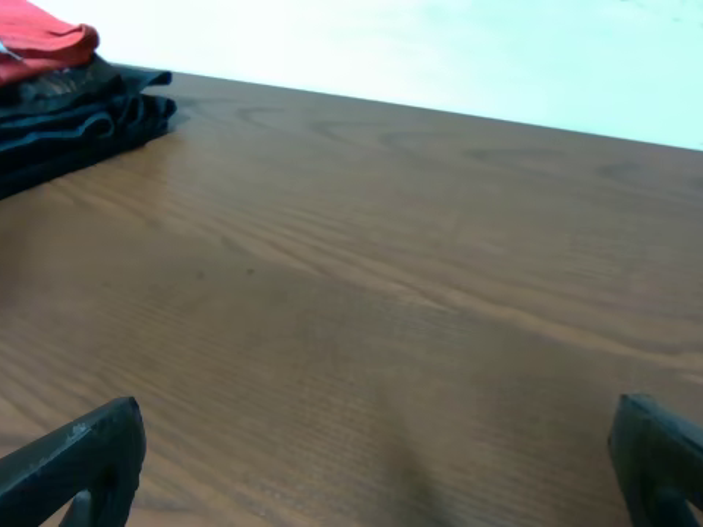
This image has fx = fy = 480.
Check whether the spot at pixel (640, 447) lies at a greater depth than the spot at pixel (404, 379). True or false?
False.

Find the depth of the spot at pixel (27, 237).
424 mm.

In this image, which is closer: the spot at pixel (320, 428) or the spot at pixel (371, 230)?
The spot at pixel (320, 428).

Estimate the distance between the camera and the spot at pixel (280, 122).
599 mm.

At what distance from the camera does the spot at pixel (60, 214) appear?
450 mm.

